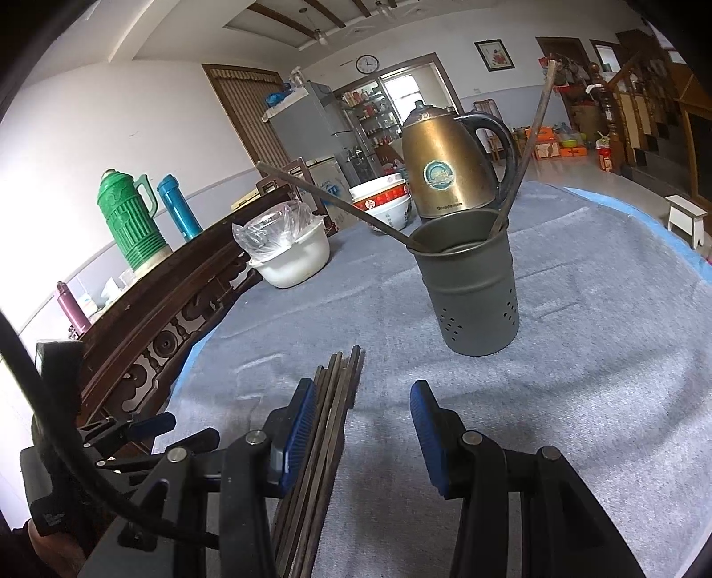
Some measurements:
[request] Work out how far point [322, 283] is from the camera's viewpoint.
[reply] about 49.5 centimeters
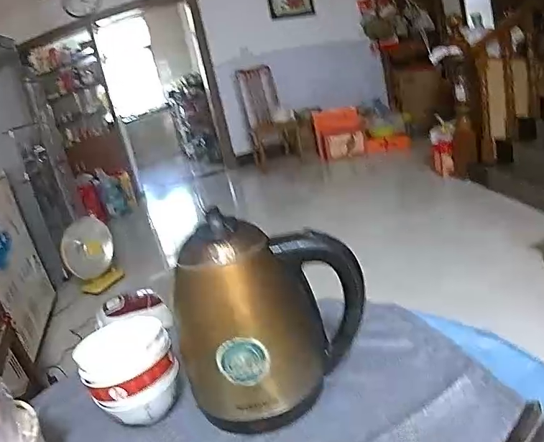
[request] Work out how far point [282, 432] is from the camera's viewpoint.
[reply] about 43.8 centimeters
